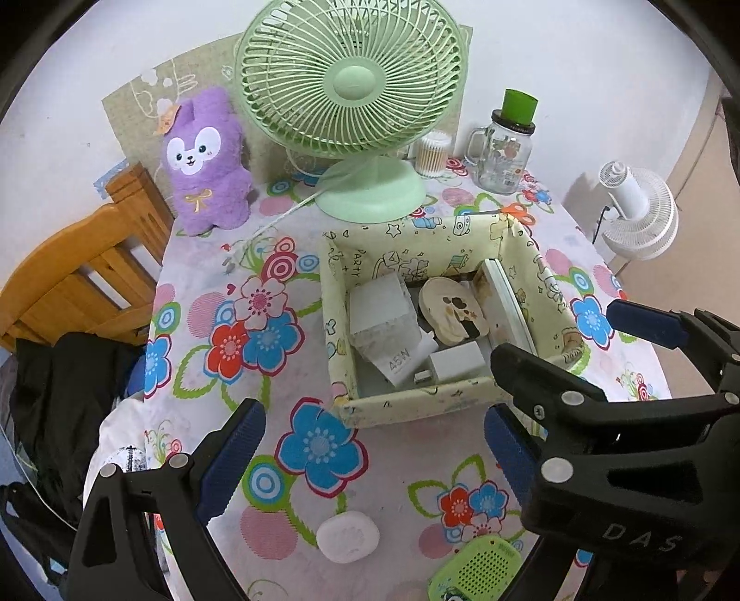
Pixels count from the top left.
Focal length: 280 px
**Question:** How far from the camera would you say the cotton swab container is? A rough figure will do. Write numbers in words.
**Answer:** thirty-nine centimetres

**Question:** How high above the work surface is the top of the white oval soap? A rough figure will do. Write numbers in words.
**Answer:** two centimetres

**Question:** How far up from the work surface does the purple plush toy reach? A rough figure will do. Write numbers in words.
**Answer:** nineteen centimetres

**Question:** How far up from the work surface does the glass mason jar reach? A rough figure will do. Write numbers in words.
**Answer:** thirteen centimetres

